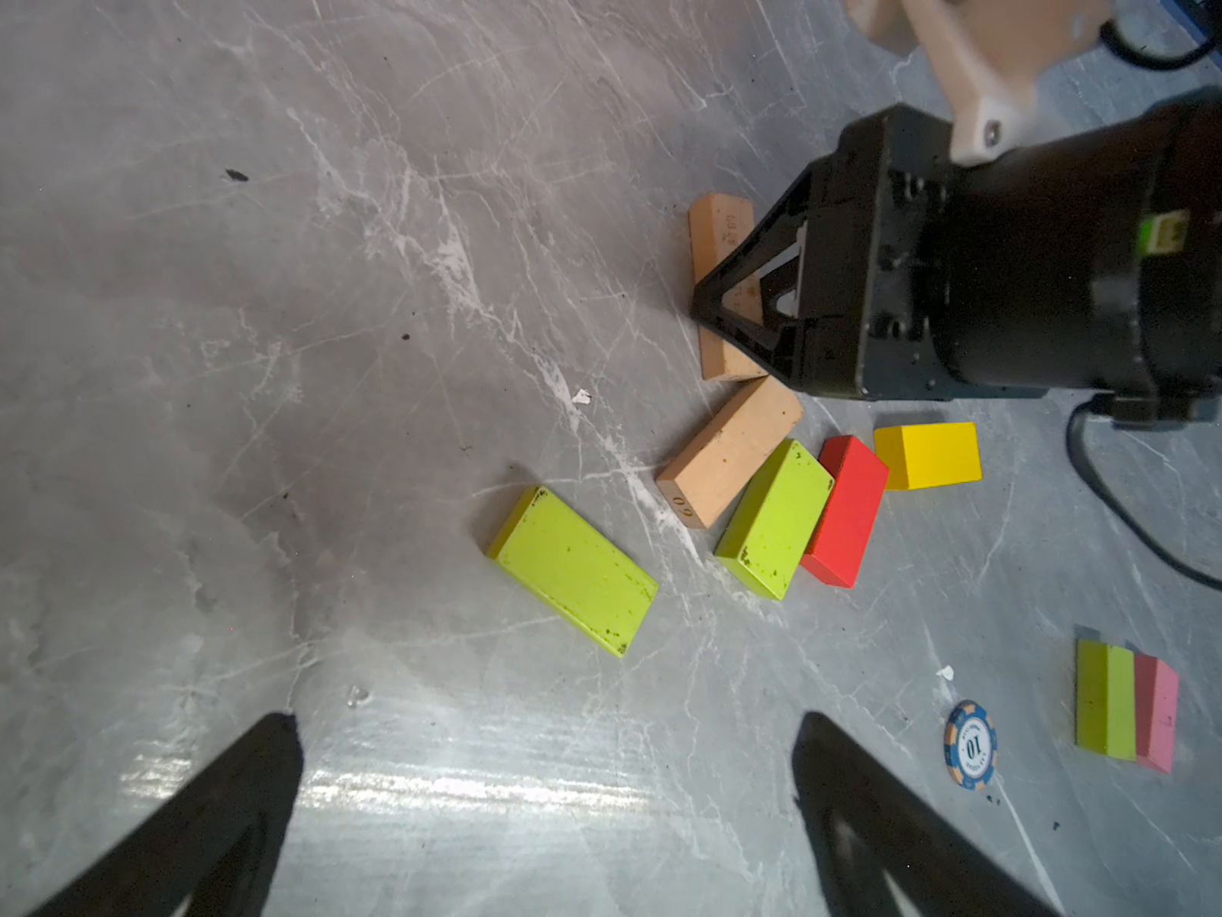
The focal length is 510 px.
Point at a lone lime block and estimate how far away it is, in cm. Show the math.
Location: (573, 568)
Edges: (508, 516), (642, 620)
Span in pixels = √((642 − 508)² + (620 − 516)²) = 170 px
Physical span ≈ 6.3 cm
Distance = focal length × physical span ÷ span in pixels = 510 × 6.3 ÷ 170 = 18.9 cm
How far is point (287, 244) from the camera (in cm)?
17.2
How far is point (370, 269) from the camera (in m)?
0.18
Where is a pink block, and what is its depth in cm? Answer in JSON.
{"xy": [1155, 712], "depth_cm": 31.9}
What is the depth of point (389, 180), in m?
0.19
